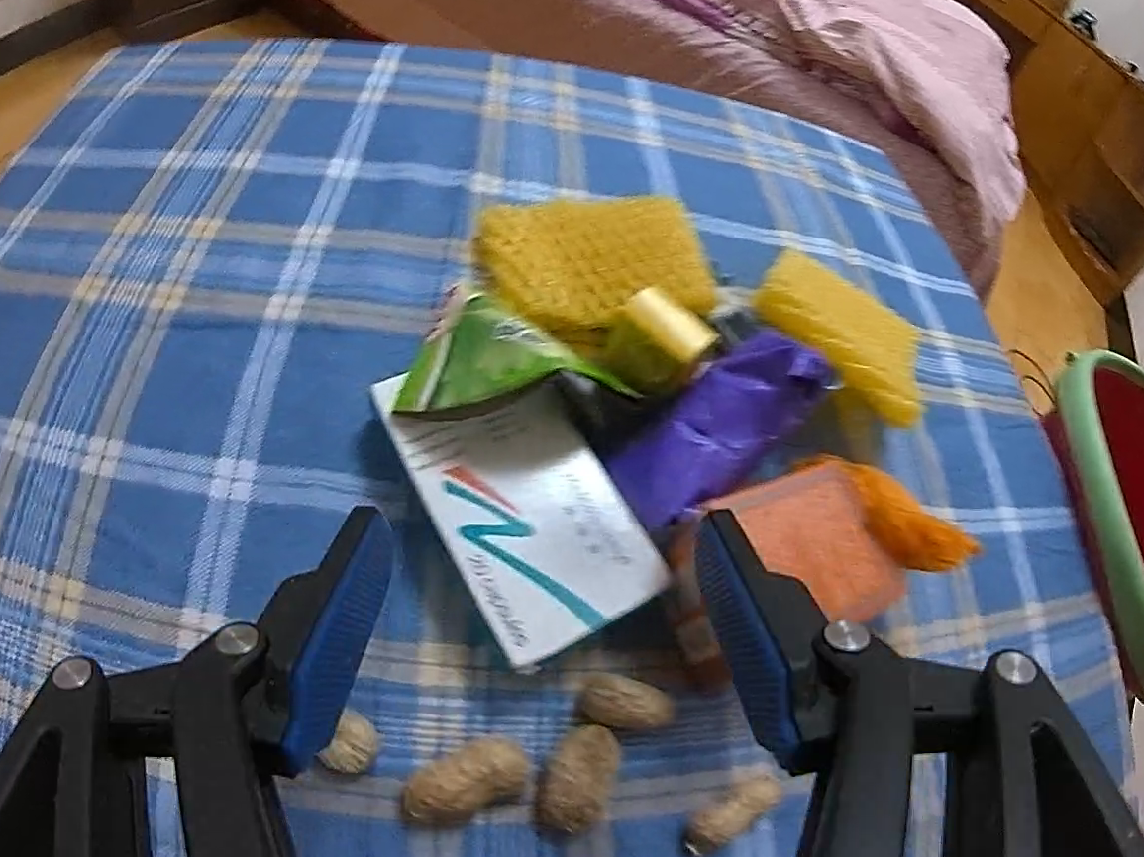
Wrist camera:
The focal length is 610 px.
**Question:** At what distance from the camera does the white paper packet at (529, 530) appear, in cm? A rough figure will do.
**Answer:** 15 centimetres

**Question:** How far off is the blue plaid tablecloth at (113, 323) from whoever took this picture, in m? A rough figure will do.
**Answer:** 0.18 metres

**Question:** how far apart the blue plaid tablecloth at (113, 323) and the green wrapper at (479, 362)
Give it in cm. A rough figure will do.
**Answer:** 14 centimetres

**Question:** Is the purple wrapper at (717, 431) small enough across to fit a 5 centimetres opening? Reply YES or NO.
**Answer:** YES

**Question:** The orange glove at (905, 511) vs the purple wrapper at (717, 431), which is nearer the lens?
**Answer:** The orange glove

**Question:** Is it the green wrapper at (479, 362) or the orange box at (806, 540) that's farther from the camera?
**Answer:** The green wrapper

